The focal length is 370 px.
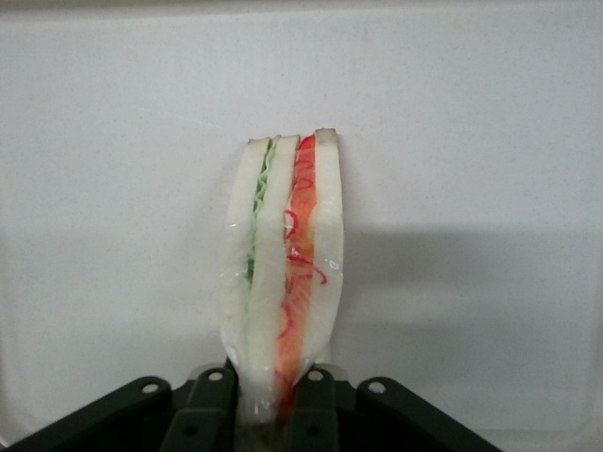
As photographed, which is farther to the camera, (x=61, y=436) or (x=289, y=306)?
(x=289, y=306)

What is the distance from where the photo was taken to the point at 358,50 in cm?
18.9

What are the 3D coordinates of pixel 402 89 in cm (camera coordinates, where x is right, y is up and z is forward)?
(5.2, 7.4, 19.1)

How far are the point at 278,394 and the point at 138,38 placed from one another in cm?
19.1

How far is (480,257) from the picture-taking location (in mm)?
203

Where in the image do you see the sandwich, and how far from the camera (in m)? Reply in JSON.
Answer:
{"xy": [282, 273], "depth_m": 0.129}

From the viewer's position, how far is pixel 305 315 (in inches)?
4.88

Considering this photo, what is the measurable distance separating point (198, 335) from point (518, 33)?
24.0cm

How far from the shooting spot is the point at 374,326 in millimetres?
213

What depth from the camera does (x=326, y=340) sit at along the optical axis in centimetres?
12.4

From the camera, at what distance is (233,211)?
0.15m

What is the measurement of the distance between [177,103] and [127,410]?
6.13 inches

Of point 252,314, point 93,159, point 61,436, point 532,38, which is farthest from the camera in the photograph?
point 93,159

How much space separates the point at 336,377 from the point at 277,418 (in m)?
0.11

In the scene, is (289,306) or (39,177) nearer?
(289,306)

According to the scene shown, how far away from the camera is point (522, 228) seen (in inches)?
7.84

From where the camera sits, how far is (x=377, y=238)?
204 millimetres

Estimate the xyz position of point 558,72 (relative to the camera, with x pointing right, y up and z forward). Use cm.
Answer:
(13.0, 8.1, 18.6)
